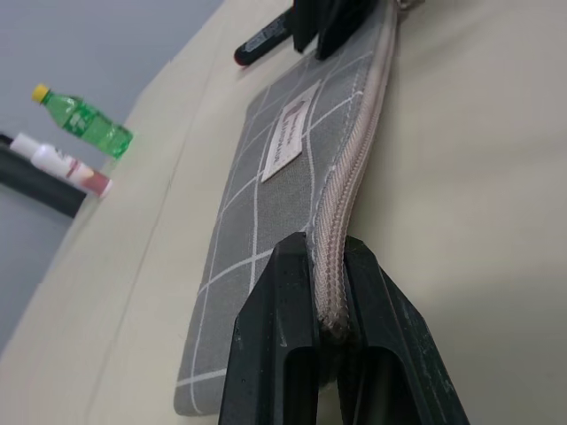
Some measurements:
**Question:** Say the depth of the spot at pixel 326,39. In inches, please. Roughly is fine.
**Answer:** 7 inches

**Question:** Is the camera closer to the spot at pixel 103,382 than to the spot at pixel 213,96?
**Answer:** yes

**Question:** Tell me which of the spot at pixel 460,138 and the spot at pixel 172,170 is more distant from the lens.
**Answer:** the spot at pixel 172,170

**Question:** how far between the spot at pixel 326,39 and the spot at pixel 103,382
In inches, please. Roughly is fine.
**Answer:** 10 inches

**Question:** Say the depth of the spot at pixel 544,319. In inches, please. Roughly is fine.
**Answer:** 3 inches

